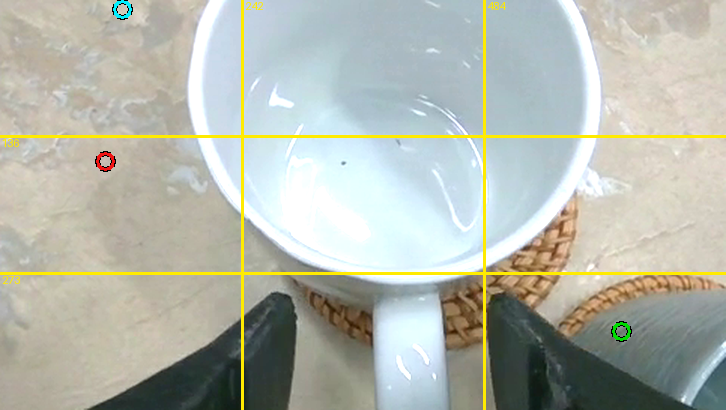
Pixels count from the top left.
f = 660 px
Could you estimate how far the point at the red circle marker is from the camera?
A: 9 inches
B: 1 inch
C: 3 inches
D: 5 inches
A: 9 inches
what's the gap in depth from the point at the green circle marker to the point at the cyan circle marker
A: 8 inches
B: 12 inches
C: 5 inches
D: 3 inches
D: 3 inches
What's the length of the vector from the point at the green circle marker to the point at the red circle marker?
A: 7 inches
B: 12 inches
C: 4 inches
A: 7 inches
